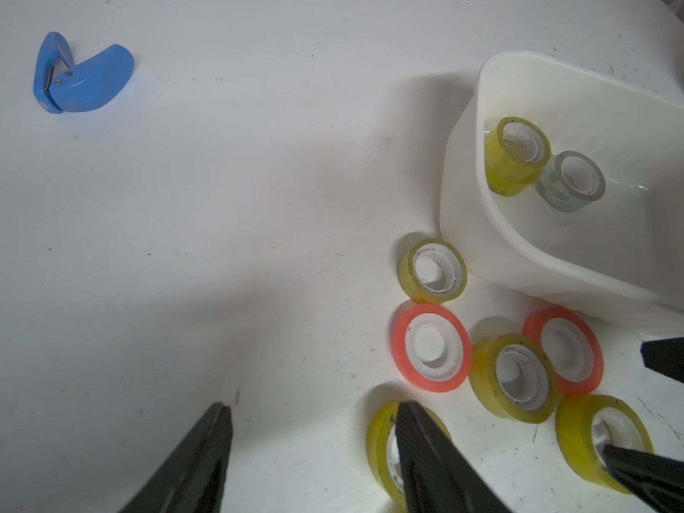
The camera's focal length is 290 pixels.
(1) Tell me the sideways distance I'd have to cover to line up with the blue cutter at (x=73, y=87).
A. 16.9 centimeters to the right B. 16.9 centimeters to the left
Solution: B.
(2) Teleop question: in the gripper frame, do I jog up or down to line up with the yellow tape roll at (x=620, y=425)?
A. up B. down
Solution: B.
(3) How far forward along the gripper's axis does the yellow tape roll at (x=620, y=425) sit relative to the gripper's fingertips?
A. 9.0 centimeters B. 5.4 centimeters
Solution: B.
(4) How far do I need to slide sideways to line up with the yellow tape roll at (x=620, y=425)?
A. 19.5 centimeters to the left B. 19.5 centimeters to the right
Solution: B.
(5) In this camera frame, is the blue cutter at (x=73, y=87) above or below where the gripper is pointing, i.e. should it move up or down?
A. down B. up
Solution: B.
